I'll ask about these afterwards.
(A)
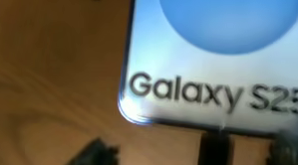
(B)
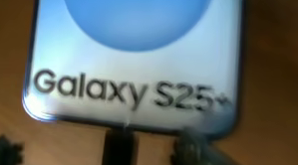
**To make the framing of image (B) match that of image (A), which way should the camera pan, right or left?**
left

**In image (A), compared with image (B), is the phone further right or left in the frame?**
right

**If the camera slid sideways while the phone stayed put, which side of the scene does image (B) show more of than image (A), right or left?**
right

